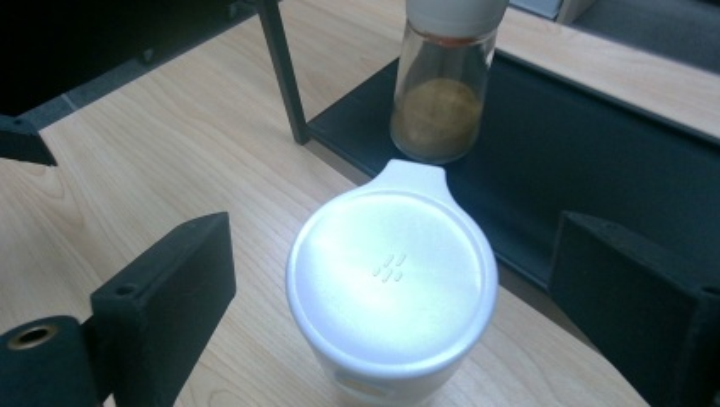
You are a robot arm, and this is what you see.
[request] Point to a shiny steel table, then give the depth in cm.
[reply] Not in the image
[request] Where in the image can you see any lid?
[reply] 391,280
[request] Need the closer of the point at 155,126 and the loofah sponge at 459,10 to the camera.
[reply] Loofah sponge not visible
